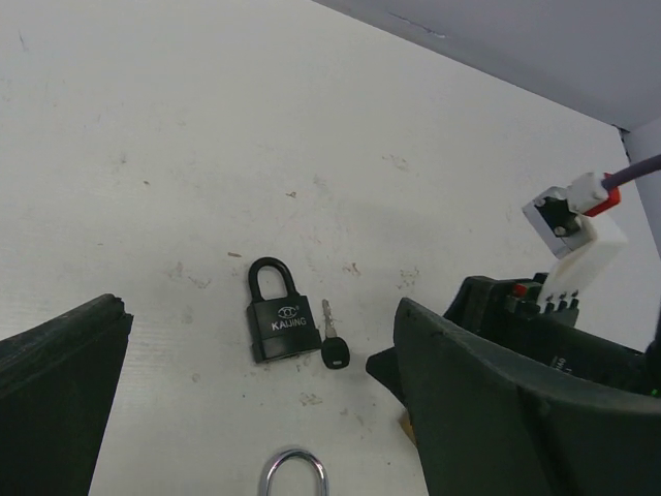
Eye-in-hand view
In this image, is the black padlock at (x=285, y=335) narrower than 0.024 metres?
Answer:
No
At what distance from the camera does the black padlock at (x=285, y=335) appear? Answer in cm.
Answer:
36.1
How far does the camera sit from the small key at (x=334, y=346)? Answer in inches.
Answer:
15.8
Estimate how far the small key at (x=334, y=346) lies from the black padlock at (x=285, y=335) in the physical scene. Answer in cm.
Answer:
6.3
